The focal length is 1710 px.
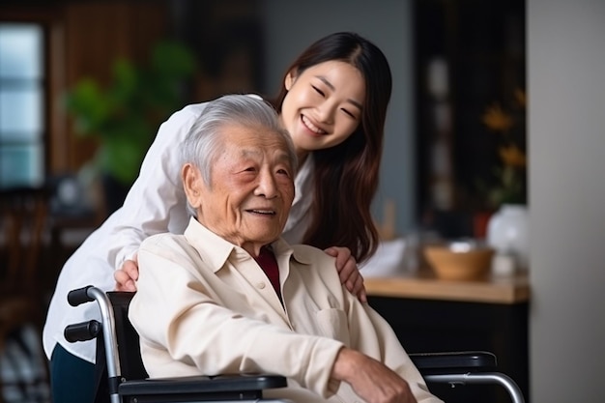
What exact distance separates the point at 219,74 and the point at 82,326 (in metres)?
10.7

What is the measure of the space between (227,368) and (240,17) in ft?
36.8

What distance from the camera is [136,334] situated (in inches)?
123

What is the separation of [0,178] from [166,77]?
1605mm

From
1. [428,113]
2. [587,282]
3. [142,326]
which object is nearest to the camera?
[142,326]

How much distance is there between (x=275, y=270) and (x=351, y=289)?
0.20 metres

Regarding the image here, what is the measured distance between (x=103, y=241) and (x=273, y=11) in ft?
34.5

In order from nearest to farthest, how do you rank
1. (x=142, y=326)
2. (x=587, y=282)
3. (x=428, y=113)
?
(x=142, y=326) < (x=587, y=282) < (x=428, y=113)

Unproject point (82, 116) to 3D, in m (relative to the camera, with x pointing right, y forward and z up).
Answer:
(-1.63, 12.64, 0.63)

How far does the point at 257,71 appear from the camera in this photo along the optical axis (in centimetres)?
1381

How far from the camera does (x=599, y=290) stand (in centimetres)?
490

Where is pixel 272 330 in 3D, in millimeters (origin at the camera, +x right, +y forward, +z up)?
(-48, 2717, -204)

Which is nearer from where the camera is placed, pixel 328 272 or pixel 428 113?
pixel 328 272

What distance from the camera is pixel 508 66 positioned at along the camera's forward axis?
1180 cm

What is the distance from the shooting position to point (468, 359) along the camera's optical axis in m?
3.17

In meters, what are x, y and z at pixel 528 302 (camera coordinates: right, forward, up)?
(0.68, 5.12, -0.30)

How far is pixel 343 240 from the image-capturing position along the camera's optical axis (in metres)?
3.67

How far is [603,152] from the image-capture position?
4.85 metres

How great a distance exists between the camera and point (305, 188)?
12.2 feet

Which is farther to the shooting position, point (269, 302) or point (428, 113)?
point (428, 113)

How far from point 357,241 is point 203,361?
983mm

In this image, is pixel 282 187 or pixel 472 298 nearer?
pixel 282 187

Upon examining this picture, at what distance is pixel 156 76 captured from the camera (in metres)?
13.0
